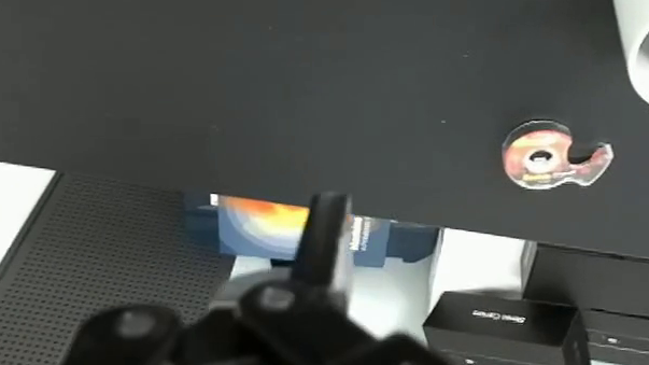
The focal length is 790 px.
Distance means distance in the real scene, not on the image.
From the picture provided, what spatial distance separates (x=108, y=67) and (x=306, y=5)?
186 mm

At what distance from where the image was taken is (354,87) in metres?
0.677

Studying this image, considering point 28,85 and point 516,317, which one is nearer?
point 28,85

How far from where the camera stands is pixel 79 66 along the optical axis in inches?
27.55

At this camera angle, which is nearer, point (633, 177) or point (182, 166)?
point (633, 177)

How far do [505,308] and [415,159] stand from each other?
0.434 metres

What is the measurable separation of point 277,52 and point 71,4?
0.548 ft

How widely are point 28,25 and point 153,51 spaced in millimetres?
102

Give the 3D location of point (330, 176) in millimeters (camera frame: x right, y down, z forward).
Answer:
(7, -6, 748)

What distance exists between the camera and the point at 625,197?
0.715 m

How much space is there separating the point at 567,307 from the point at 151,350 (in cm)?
100.7

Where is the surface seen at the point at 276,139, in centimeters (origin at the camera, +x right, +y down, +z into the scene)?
(-4.3, -4.0, 72.7)

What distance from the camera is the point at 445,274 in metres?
1.125

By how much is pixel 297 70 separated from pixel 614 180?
1.001 feet

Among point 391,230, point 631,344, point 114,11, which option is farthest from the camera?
point 391,230

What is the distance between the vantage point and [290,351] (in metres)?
0.106

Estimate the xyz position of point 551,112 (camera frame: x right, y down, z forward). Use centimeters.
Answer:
(19.7, -6.0, 66.5)

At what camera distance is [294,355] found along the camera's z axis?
0.105 metres

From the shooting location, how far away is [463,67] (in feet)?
2.125

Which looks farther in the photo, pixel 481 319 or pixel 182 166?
pixel 481 319

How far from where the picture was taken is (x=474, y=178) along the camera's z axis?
28.59 inches

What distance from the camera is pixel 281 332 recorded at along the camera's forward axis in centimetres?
11.1

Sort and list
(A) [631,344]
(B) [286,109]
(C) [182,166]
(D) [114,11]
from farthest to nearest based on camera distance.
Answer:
(A) [631,344] → (C) [182,166] → (B) [286,109] → (D) [114,11]
